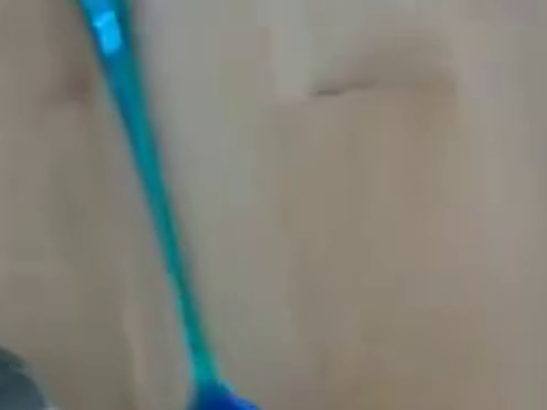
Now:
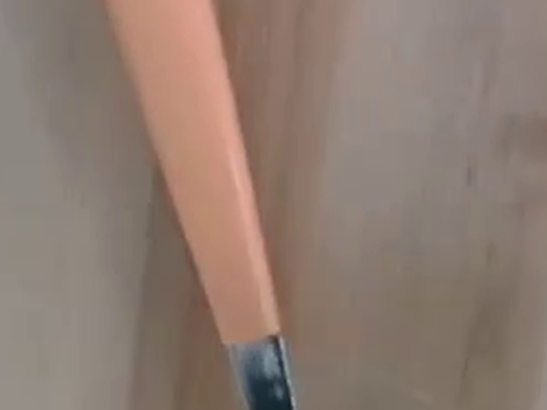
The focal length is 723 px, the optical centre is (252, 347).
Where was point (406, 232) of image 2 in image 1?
[9, 171]
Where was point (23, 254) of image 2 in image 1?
out of view
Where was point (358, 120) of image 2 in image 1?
out of view
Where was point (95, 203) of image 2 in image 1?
out of view
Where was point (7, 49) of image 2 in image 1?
out of view
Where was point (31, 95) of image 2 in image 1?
out of view
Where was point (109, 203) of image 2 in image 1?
out of view
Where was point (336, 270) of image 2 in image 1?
out of view
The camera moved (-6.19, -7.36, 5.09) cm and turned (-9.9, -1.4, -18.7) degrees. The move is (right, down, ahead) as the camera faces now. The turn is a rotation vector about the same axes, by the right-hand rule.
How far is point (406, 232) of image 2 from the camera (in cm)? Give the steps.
Match in image 1: (9, 171)
Lens distortion: small
Without the rotation = (9, 171) rotated by (9.9, 1.4, 18.7) degrees = (107, -37)
Disparity in x = 107 - 406 = -299 px
Pixels from centre = 107 - 252 = -145 px
Depth = (focal length * move right - pixels from centre * move ahead) / disparity = (723 * (-6.19) - (-145) * 5.09) / (-299) = (-4475.37 - (-738.05)) / (-299) = -3737.32 / (-299) = 12.5 cm
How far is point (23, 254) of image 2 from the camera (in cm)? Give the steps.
Match in image 1: out of view, so can't triangulate
Depth: about 13.7 cm
